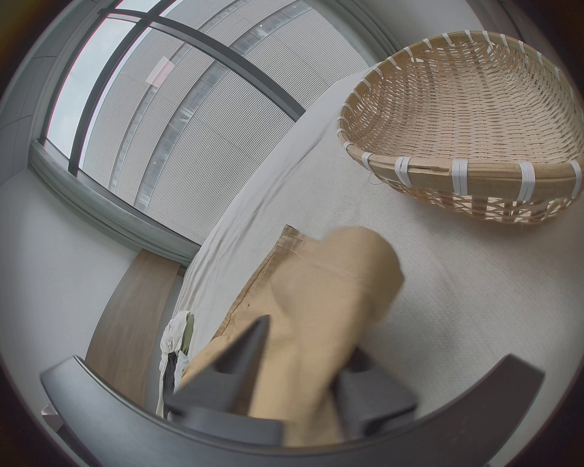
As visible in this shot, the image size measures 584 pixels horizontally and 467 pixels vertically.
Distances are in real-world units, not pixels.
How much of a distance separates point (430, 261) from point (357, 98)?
20.6cm

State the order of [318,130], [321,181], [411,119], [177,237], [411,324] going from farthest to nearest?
[177,237], [318,130], [321,181], [411,119], [411,324]

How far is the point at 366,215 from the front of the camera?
0.163m

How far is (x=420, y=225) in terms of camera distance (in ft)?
0.360

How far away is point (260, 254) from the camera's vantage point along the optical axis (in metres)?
0.311

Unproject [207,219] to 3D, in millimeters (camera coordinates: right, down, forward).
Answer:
(-704, -131, 1237)

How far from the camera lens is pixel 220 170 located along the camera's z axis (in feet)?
3.533

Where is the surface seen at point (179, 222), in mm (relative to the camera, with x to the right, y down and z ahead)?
(-960, -110, 1187)

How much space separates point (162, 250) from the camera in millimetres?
1134

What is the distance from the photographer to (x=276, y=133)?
104.9cm

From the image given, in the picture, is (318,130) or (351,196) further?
(318,130)

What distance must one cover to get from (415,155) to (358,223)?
0.343ft

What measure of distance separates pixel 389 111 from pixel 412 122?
35 mm

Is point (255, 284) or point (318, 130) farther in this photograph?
point (318, 130)

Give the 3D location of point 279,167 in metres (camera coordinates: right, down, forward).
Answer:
(-0.041, -0.239, 0.539)

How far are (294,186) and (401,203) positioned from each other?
25.2cm

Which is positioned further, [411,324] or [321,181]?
[321,181]

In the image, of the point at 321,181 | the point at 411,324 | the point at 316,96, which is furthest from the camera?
the point at 316,96

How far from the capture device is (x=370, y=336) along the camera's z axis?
9.9 cm

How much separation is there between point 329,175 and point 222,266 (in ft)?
1.337

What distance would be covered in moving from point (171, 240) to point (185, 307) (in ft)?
2.435

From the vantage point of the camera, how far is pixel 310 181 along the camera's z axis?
0.302 meters

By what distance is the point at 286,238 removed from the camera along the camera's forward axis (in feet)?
0.730
